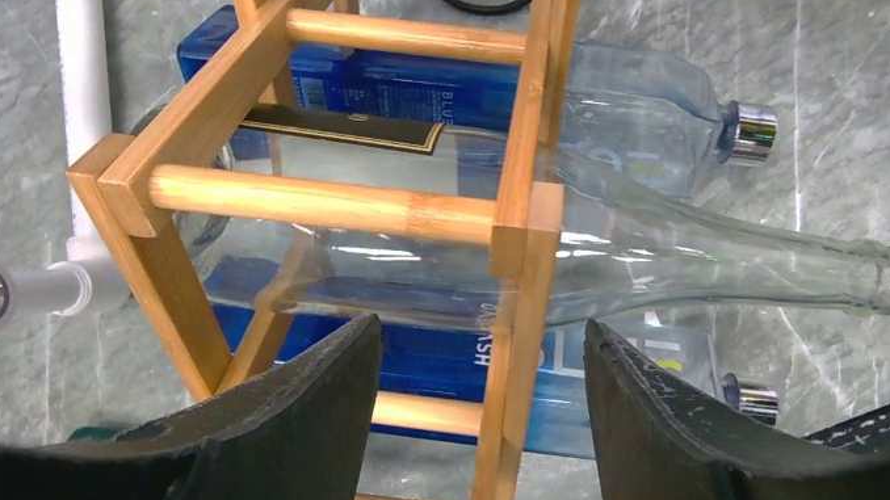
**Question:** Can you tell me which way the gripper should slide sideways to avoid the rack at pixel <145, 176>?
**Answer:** Right

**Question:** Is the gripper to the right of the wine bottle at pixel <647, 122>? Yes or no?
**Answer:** No

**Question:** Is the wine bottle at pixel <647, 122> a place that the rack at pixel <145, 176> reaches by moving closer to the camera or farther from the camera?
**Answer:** Farther

